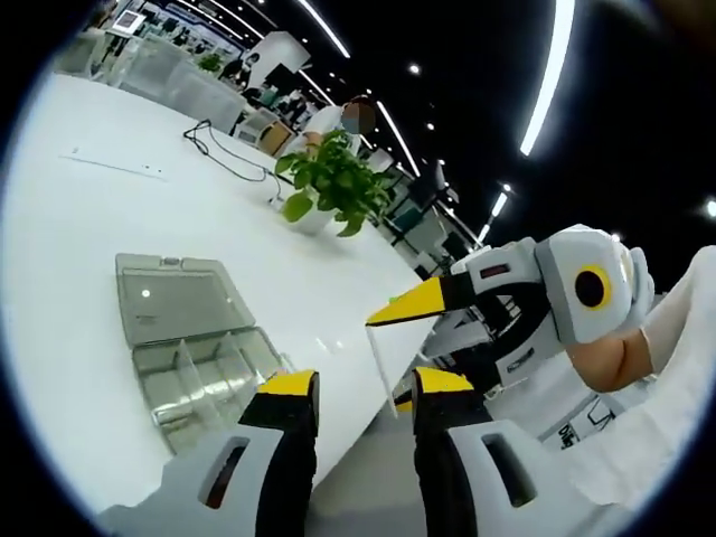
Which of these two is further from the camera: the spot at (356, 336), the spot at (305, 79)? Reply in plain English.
The spot at (305, 79) sits farther back.
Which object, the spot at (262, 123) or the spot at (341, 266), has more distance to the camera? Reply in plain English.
the spot at (262, 123)
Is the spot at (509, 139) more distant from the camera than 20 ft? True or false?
False.
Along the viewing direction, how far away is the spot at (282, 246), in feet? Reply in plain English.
The depth is 1.7 ft.
